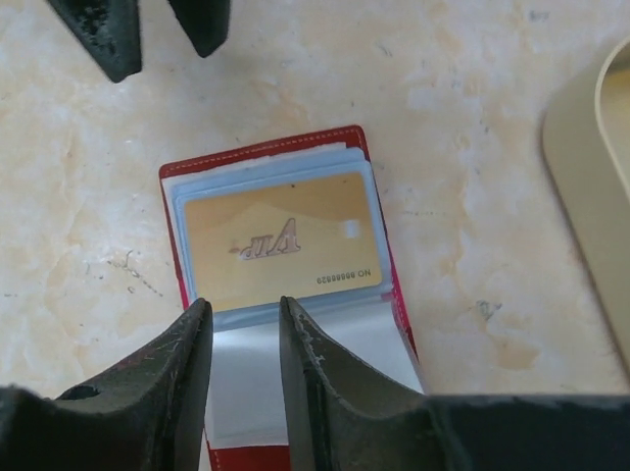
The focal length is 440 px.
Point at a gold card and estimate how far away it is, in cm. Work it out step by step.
Position in the image: (283, 237)
Edge pixels: (191, 257), (373, 227)
Size in pixels = √((373 - 191)² + (257 - 227)²) = 184 px
Actual size ≈ 8.6 cm
Depth = focal length × actual size / size in pixels = 440 × 8.6 / 184 = 20.6 cm
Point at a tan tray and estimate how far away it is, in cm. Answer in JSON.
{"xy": [583, 155], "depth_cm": 18.9}
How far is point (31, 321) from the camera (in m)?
0.217
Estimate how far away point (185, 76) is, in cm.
22.8
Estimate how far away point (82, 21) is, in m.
0.122
